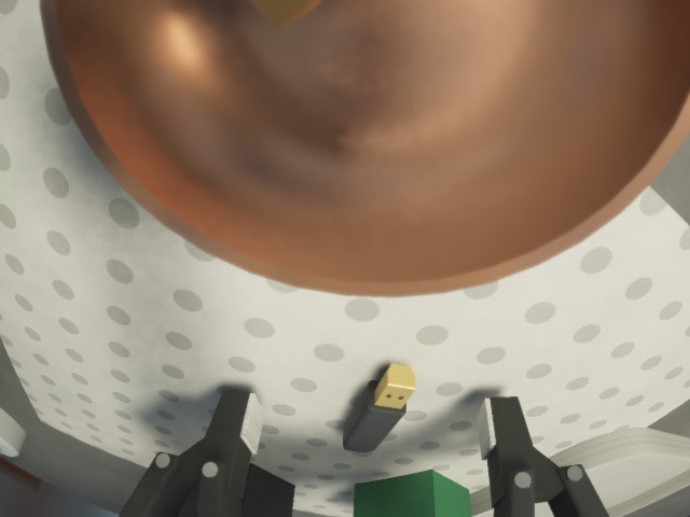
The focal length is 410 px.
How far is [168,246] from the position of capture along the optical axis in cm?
8.8

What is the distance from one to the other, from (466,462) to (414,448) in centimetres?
3.1

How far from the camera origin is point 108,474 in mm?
247

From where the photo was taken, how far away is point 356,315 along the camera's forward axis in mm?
97

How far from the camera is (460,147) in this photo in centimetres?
6.0

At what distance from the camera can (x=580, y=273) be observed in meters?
0.08

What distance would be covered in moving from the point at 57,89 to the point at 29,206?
0.120ft

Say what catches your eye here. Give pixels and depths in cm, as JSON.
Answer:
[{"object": "tray", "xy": [628, 476], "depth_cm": 18.4}, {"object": "plug", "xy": [378, 409], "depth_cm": 10.8}]

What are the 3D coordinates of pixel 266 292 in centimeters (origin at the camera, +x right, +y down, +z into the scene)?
(-1.9, 0.8, 9.5)

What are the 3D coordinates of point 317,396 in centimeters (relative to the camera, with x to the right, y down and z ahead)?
(-0.9, 4.4, 12.5)

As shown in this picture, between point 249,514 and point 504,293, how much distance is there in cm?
15.2

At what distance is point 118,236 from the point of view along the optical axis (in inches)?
3.42

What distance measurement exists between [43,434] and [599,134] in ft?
1.09

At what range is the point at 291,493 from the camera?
0.19 meters

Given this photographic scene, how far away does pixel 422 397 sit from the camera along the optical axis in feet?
0.40
